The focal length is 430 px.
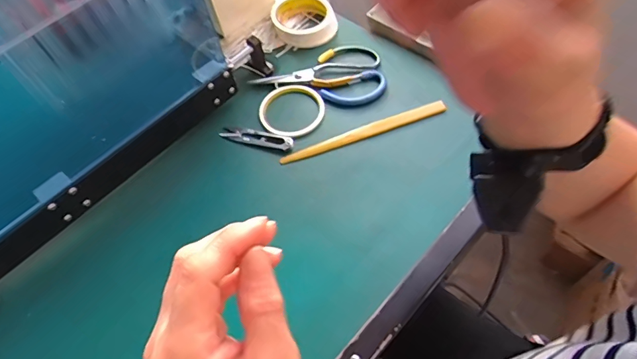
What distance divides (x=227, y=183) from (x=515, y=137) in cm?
41.5

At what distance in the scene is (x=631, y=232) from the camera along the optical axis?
0.313 meters

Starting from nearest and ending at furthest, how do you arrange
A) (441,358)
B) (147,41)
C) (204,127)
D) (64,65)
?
(64,65) → (147,41) → (204,127) → (441,358)

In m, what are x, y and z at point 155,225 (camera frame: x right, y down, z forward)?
(-0.212, 0.060, 0.562)

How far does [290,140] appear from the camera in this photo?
0.567m

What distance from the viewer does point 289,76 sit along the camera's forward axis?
63.1 centimetres

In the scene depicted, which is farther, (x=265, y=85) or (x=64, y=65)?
(x=265, y=85)

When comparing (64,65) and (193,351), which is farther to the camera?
(64,65)

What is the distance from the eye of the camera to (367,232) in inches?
21.47

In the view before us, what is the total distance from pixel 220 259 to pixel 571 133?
0.602ft

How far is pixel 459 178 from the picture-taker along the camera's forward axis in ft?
1.498

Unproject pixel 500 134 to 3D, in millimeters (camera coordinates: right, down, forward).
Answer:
(100, -24, 232)

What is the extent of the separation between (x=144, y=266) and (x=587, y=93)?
0.512 m

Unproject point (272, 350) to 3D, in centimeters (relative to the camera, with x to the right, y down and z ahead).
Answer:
(-2.0, 7.3, 18.2)

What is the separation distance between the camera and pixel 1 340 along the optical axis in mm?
471

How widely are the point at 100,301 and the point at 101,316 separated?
17 millimetres

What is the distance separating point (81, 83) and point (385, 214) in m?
0.388

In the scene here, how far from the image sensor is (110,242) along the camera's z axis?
1.776 feet

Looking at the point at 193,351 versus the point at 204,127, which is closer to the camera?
the point at 193,351

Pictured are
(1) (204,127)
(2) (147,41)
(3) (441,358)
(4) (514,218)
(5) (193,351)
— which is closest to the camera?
(5) (193,351)

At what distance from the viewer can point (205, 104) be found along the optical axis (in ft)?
1.917

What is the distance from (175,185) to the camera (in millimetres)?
574

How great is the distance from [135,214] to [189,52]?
29.3cm
